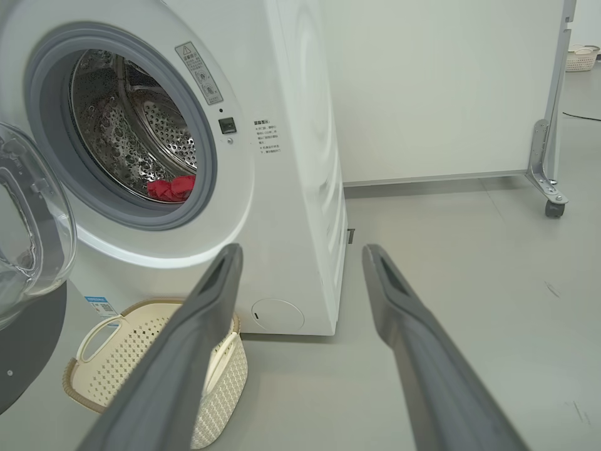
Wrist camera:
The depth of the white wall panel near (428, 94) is 35 inches.
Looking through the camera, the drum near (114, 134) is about 24 inches away.
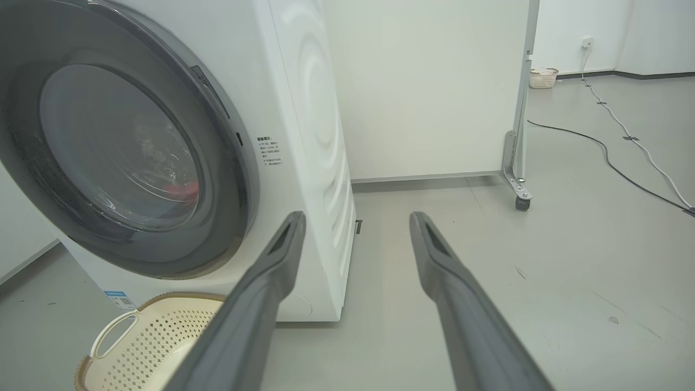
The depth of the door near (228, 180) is 15 inches.
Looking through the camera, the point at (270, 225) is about 18 inches away.
